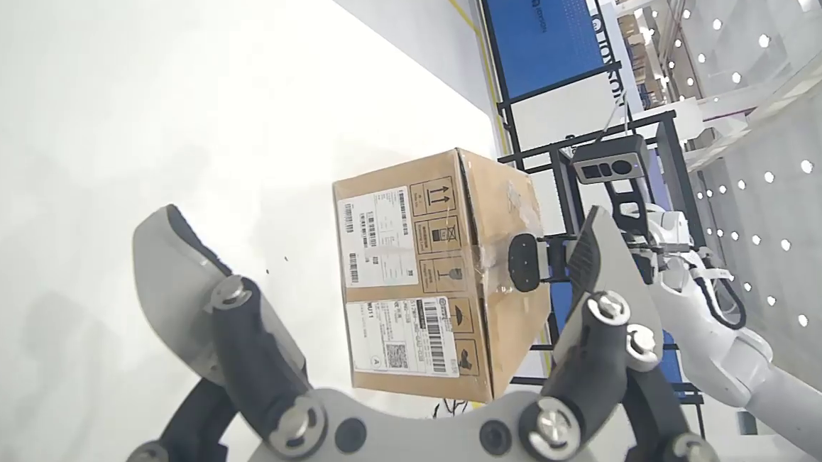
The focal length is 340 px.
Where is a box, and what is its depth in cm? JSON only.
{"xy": [436, 316], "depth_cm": 32.7}
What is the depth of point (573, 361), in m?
0.074
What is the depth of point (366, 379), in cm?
36.1
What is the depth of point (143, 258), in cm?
7.9
